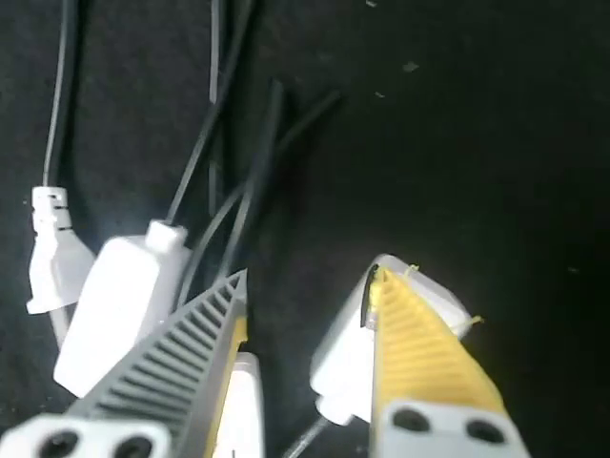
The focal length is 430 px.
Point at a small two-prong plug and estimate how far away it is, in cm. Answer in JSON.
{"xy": [49, 260], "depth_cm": 13.8}
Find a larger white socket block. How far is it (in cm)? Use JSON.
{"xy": [117, 303], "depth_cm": 12.3}
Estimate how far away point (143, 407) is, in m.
0.079
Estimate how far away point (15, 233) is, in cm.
14.7
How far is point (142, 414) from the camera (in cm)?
7.8
